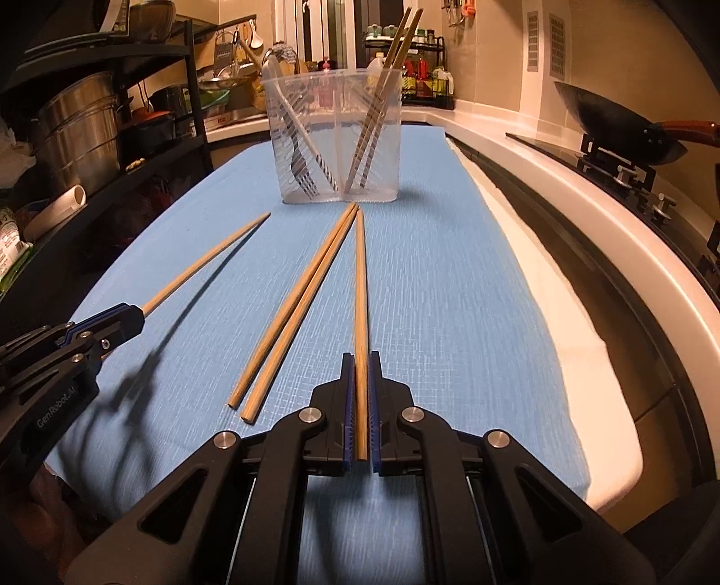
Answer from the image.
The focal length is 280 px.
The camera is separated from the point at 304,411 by 0.08 m.
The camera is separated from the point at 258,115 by 1.16 m.
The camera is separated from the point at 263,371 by 0.14 m.
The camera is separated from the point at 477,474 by 0.06 m.
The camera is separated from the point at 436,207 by 0.29 m.
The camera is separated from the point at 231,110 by 1.13 m.
